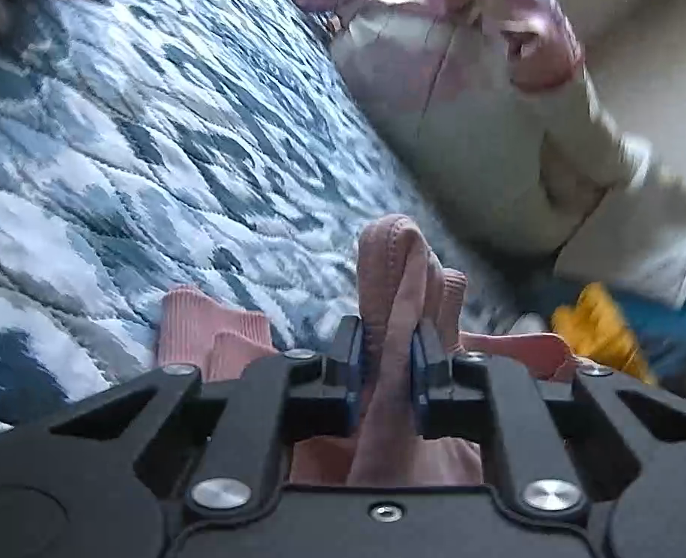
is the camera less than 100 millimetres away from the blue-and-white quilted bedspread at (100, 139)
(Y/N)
N
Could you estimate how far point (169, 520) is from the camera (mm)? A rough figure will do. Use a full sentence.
Point (169, 520) appears at a camera distance of 60 millimetres.
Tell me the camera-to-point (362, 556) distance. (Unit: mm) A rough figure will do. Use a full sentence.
In this image, the depth of point (362, 556) is roughly 55 millimetres.
